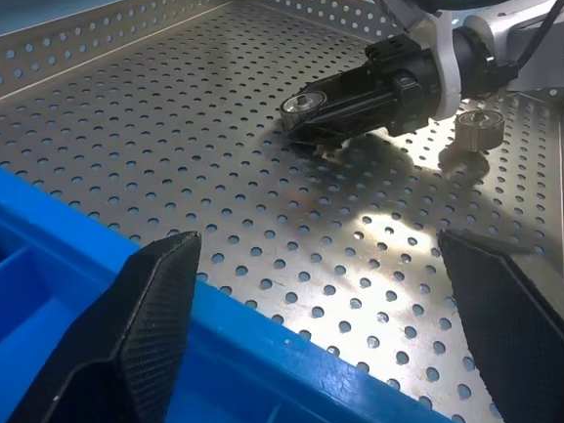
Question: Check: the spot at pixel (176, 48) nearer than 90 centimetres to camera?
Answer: yes

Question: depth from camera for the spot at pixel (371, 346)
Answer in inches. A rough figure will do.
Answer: ~7 inches

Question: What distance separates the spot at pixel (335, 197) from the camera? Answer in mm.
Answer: ~252 millimetres

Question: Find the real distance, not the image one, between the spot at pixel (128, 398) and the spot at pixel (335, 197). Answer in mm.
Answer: ~204 millimetres

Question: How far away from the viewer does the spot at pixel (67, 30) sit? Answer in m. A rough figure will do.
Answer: ~0.30 metres

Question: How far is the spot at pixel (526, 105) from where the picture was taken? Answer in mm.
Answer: ~389 millimetres

